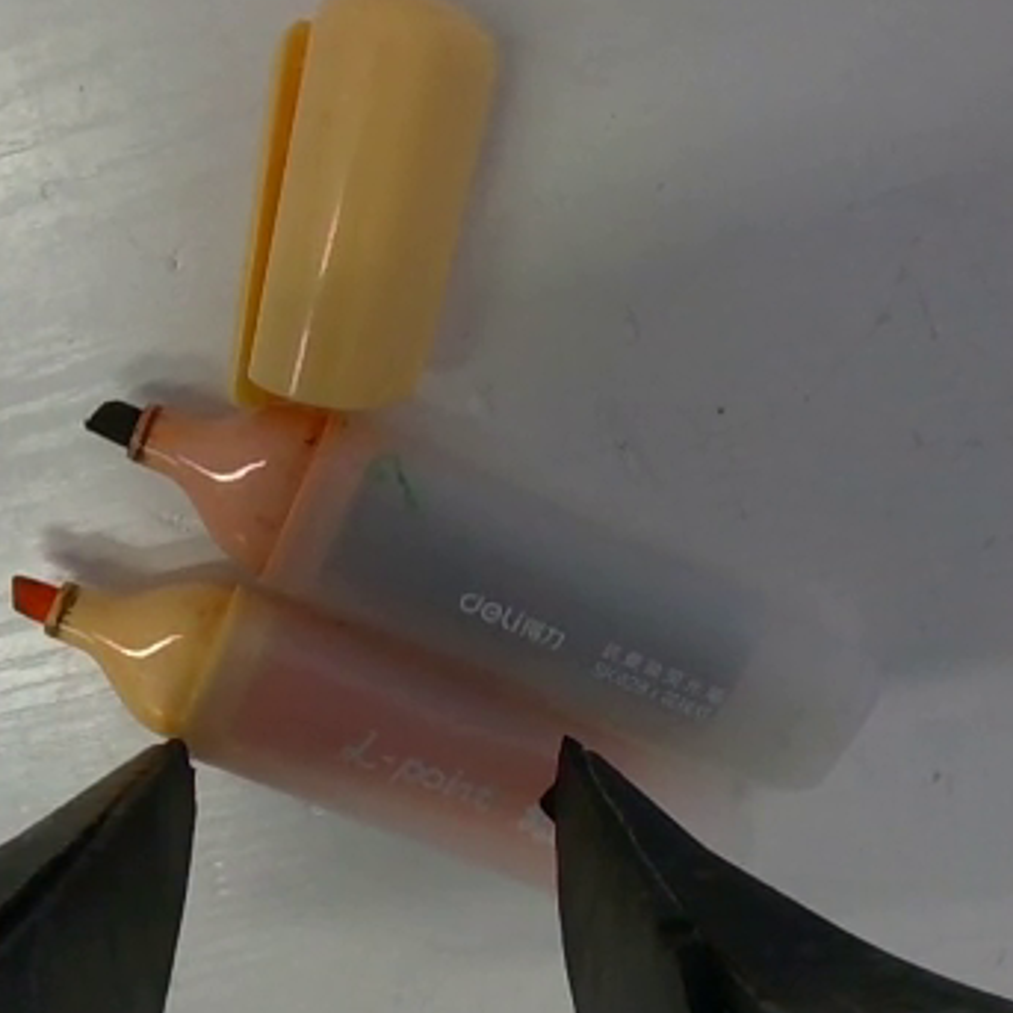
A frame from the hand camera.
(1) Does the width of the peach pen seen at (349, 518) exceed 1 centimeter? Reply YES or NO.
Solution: YES
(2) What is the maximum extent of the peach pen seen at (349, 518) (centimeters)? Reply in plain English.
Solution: 10.8 centimeters end to end.
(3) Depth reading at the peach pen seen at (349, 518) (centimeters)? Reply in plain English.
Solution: 13.5 centimeters.
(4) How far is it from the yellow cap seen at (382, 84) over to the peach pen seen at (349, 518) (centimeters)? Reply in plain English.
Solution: Roughly 4.7 centimeters.
